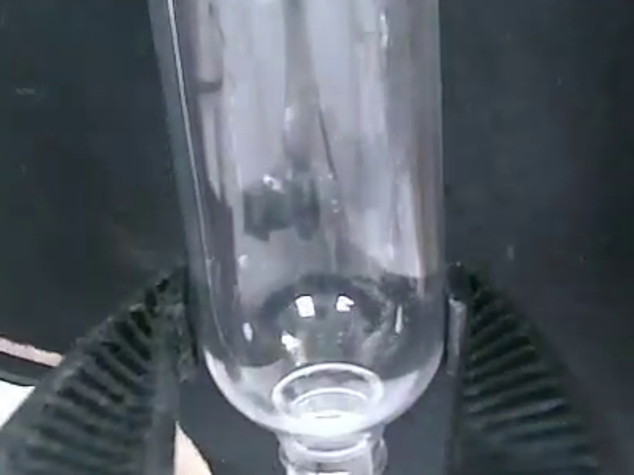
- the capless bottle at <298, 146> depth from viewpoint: 109 mm
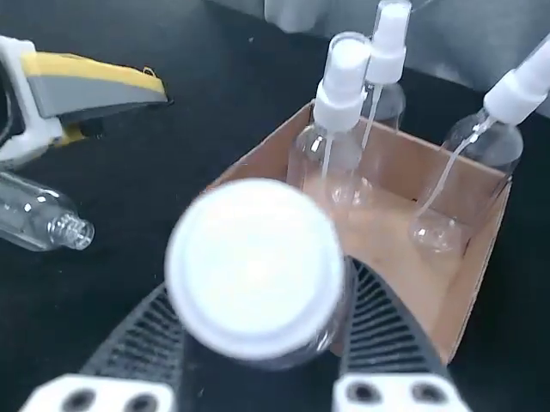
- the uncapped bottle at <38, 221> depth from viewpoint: 238 mm
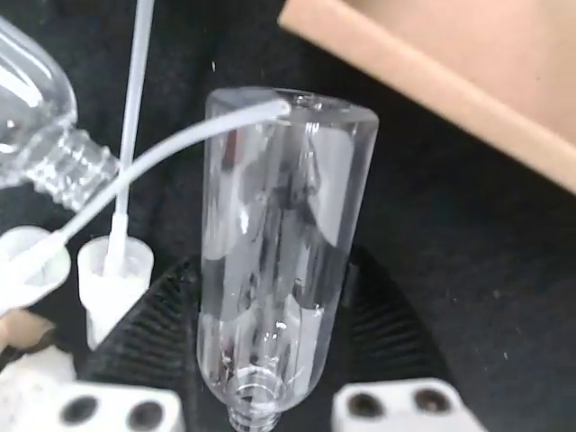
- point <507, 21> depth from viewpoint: 107 mm
